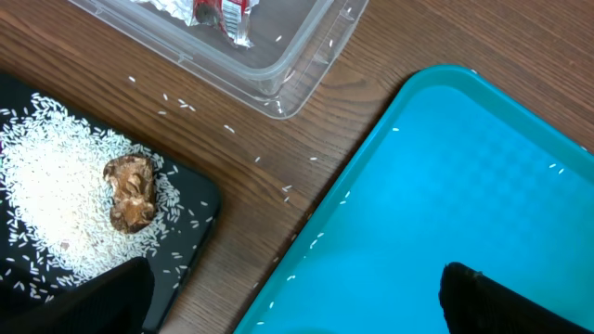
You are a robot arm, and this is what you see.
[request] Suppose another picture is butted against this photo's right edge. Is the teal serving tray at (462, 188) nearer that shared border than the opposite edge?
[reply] Yes
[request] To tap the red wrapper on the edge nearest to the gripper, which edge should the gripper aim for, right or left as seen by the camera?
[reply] Right
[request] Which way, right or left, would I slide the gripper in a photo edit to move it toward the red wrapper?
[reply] Left
